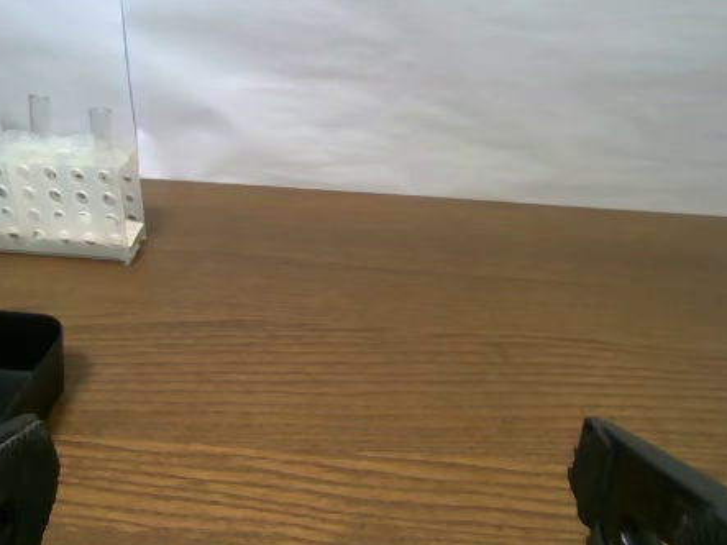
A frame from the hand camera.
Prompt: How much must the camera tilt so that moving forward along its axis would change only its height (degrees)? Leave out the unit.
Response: 59

